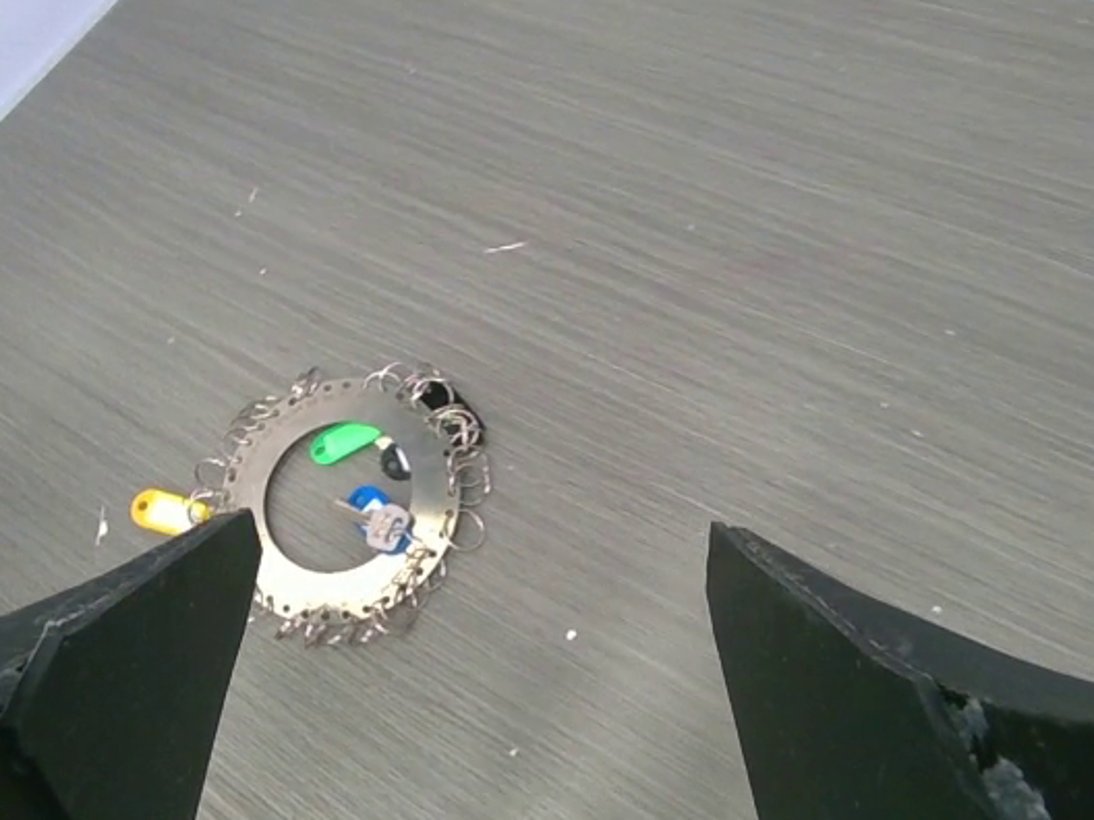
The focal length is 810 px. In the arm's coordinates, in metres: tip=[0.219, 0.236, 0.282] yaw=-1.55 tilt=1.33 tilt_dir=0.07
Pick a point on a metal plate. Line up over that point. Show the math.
Metal plate: at (297, 591)
Where the gripper would land: (591, 721)
Gap right in the picture ≈ -0.152 m
Gap up in the picture ≈ 0.067 m
Picture right, in the arm's axes = (cos(yaw), sin(yaw)) = (cos(-1.55), sin(-1.55)) = (0.021, -1.000)
Picture up, in the arm's axes = (-sin(yaw), cos(yaw)) = (1.000, 0.021)
Move = gap right * picture right + gap up * picture up = -0.152 * (0.021, -1.000) + 0.067 * (1.000, 0.021) = (0.064, 0.153) m
New position = tip + move = (0.219, 0.236) + (0.064, 0.153) = (0.283, 0.389) m
Length of the move = sqrt(0.064^2 + 0.153^2) = 0.166 m
Lined up to begin with (within 0.02 m)? 0.166 >= 0.02, so no
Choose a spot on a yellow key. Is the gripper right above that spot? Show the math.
Yellow key: at (164, 512)
Where the gripper would land: (591, 721)
Gap right in the picture ≈ -0.233 m
Gap up in the picture ≈ 0.114 m
Picture right, in the arm's axes = (cos(yaw), sin(yaw)) = (cos(-1.55), sin(-1.55)) = (0.021, -1.000)
Picture up, in the arm's axes = (-sin(yaw), cos(yaw)) = (1.000, 0.021)
Move = gap right * picture right + gap up * picture up = -0.233 * (0.021, -1.000) + 0.114 * (1.000, 0.021) = (0.109, 0.235) m
New position = tip + move = (0.219, 0.236) + (0.109, 0.235) = (0.328, 0.471) m
Length of the move = sqrt(0.109^2 + 0.235^2) = 0.259 m
Lined up (within 0.02 m)? 0.259 >= 0.02, so no
